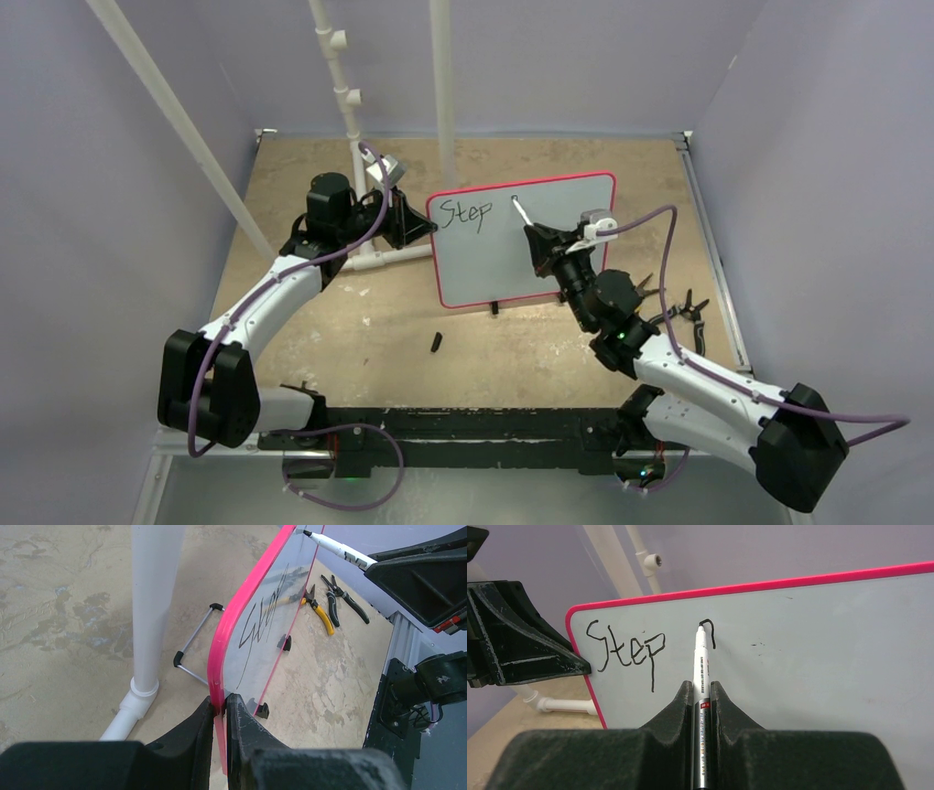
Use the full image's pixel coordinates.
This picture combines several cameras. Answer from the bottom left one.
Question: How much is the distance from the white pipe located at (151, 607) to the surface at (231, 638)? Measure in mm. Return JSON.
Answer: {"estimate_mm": 84}

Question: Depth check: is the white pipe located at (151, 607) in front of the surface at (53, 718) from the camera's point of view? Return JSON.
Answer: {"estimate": true}

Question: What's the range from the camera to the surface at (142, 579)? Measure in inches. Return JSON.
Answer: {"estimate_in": 5.6}

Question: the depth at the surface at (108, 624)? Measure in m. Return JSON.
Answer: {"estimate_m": 0.360}

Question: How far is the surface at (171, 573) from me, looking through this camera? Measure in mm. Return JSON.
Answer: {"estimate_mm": 147}

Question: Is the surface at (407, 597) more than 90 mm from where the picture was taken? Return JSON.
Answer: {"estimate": true}

